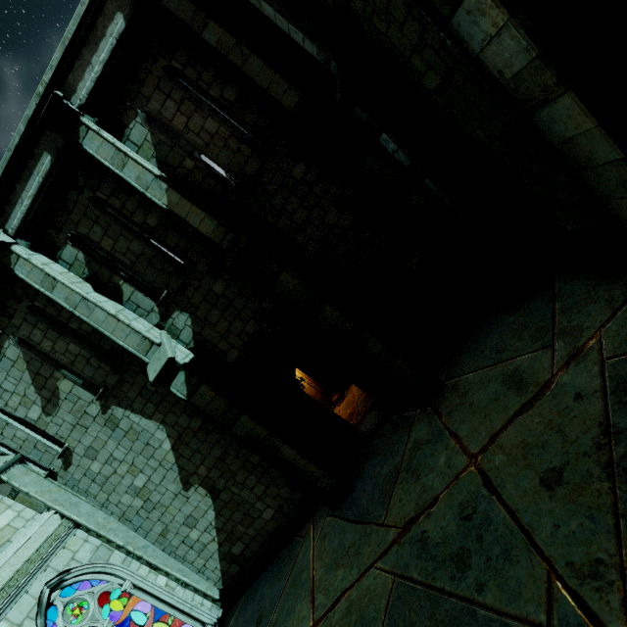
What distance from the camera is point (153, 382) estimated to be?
706 centimetres

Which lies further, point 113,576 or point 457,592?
point 113,576

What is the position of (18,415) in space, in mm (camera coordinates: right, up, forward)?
(-7751, -2686, 8227)

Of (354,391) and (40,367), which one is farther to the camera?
(354,391)

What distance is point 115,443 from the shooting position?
27.5 feet

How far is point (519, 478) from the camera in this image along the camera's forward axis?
421cm

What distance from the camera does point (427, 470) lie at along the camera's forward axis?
5699mm

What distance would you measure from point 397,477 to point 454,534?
5.89 feet

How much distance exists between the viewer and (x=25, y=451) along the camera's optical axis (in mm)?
8453

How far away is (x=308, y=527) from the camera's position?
793cm

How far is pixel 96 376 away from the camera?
26.3 feet

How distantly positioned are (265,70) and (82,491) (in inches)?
449

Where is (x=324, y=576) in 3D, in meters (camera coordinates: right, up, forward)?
(0.23, -5.27, 6.28)

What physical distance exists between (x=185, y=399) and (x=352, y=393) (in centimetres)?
558

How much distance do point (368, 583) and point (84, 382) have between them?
788 cm

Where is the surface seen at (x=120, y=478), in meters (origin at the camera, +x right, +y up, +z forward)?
(-5.23, -4.49, 8.52)

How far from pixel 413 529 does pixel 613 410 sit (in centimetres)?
338

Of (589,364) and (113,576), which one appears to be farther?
(113,576)

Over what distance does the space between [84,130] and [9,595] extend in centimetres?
967

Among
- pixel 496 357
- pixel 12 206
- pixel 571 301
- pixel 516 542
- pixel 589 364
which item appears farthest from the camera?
pixel 12 206

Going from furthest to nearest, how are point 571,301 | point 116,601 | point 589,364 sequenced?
point 116,601, point 571,301, point 589,364

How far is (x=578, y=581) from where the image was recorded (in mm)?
3107

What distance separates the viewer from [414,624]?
4.20 m
